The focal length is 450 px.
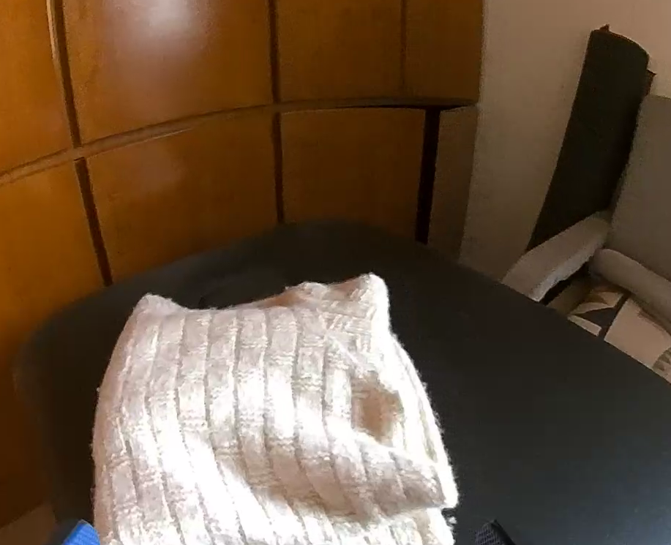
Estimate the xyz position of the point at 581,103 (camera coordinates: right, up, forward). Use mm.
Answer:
(667, 497, 1050)

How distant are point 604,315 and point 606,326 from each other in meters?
0.04

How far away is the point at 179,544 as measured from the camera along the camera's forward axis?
235mm

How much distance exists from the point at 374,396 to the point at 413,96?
1.00 m

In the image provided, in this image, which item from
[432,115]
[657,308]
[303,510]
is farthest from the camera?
[432,115]

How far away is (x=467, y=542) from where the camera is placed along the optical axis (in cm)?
28.9

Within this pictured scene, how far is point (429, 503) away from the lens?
0.26 metres

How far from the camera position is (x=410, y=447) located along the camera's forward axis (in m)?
0.28

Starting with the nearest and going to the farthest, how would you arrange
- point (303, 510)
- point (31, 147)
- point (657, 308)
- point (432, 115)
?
point (303, 510) < point (31, 147) < point (657, 308) < point (432, 115)

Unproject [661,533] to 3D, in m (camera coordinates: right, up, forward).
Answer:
(0.312, -0.209, 0.283)

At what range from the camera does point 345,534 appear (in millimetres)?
261

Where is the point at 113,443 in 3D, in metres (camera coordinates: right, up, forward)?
(-0.150, -0.110, 0.261)

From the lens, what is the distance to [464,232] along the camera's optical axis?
1.59 metres

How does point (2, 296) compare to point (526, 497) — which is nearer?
point (526, 497)

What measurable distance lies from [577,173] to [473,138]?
40.1 cm

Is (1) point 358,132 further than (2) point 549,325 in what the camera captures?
Yes

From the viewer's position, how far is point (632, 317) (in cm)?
74.8

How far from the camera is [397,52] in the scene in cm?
102.8

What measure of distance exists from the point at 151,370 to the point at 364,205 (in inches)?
34.55

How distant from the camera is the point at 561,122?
120.3 cm

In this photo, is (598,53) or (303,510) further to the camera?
(598,53)

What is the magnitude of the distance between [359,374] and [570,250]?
0.70 m

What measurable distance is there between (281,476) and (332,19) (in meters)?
0.90
